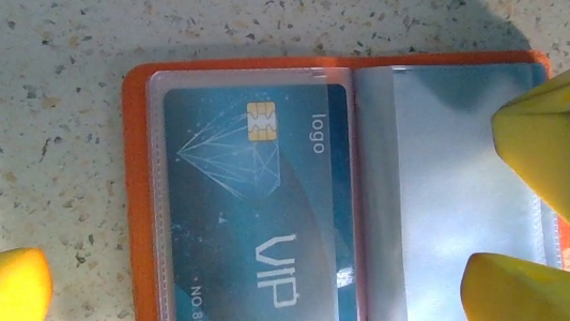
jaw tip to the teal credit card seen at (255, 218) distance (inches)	1.0
